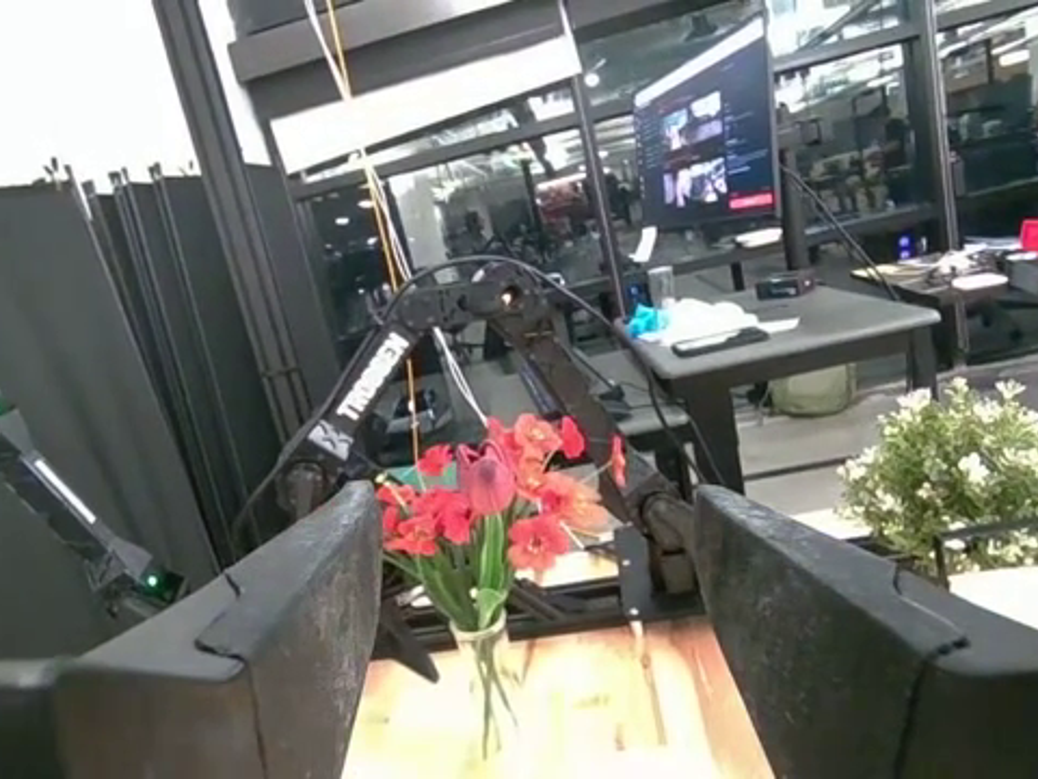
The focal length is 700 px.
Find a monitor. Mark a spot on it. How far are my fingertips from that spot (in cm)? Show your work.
Where the fingertips would meet: pixel (551, 509), depth ~ 10.9 cm
Monitor: pixel (701, 111), depth ~ 128.1 cm
Forward = object depth - fingertip depth = 128.1 - 10.9 = 117.2 cm
Right of the fingertips ~ 39.0 cm
Down from the fingertips ~ -52.9 cm
Straight-line distance = sqrt(forward**2 + right**2 + down**2) = sqrt(117.2**2 + 39.0**2 + (-52.9)**2) = 134.4 cm
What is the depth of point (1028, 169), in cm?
331.5
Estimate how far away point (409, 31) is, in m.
3.28
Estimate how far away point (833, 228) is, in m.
3.44
